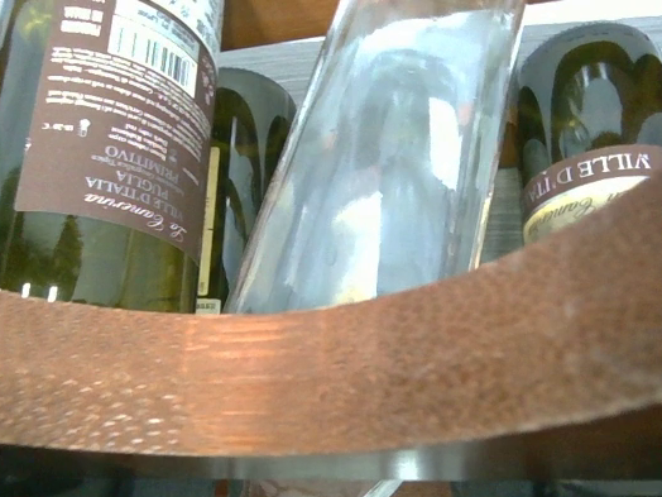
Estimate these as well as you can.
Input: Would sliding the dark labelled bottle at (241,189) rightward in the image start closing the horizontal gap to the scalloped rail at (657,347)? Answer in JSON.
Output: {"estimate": "yes"}
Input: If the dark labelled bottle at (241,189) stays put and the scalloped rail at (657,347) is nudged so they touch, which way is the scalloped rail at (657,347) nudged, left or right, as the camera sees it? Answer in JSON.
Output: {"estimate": "left"}
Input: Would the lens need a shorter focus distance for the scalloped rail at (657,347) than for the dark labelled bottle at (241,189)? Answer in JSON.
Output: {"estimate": "yes"}
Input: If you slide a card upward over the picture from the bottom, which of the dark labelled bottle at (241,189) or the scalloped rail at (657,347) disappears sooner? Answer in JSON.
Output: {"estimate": "the scalloped rail"}
